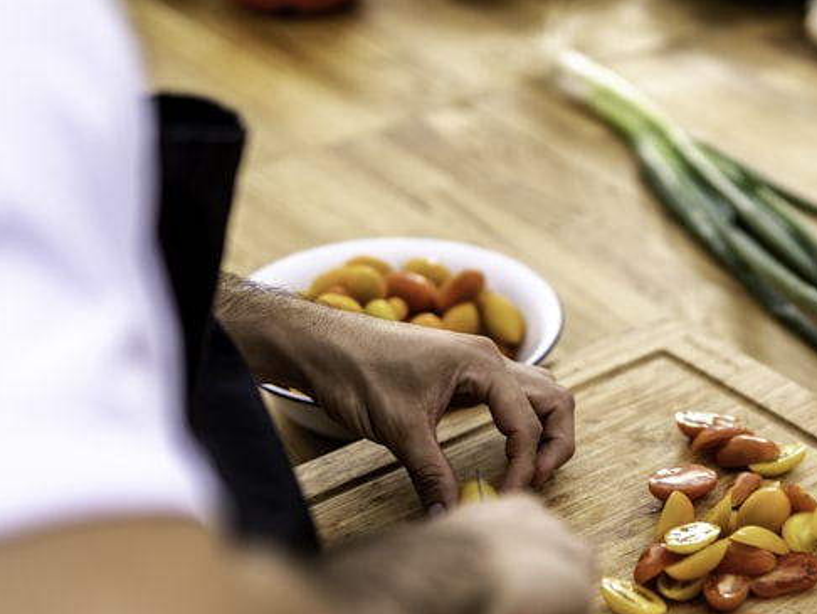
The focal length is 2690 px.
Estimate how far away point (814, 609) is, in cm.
133.4
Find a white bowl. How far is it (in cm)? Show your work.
Location: (402, 251)
Edges: (247, 278), (547, 281)
Apparent span = sqrt((547 - 247)^2 + (281 - 278)^2) = 300 px
Real span ≈ 17.7 cm
Distance from the camera = focal length * real span / apparent span = 2690 * 17.7 / 300 = 158.7 cm
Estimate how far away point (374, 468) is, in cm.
143.8
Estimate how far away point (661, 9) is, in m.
2.119
